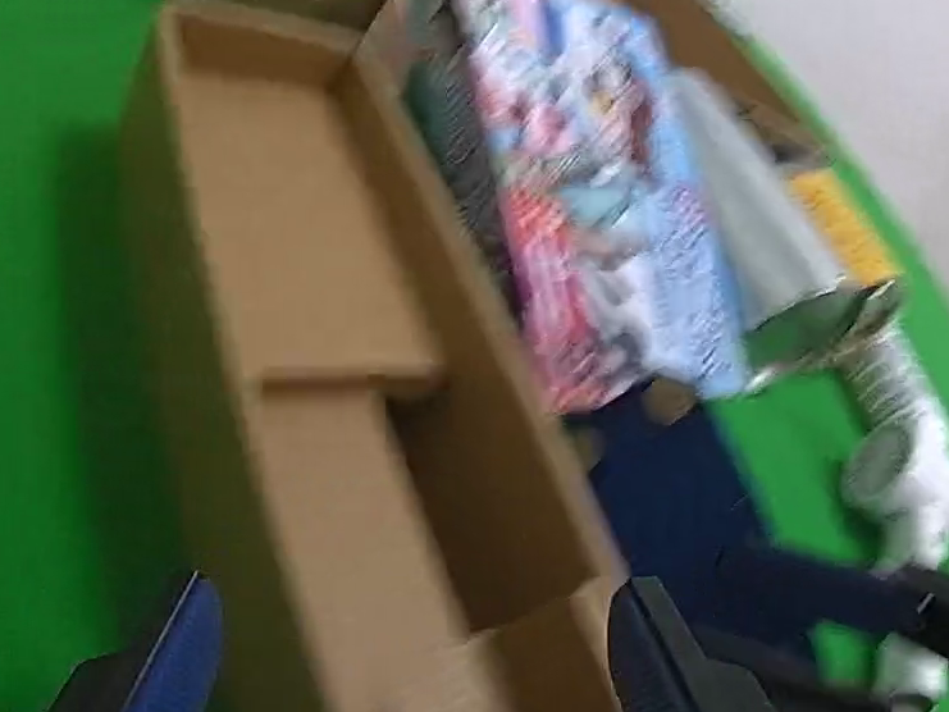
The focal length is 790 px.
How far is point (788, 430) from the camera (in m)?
0.361
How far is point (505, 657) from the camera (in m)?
0.174
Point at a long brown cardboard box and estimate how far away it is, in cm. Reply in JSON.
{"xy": [388, 510], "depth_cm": 18.7}
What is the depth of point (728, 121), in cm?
36.0
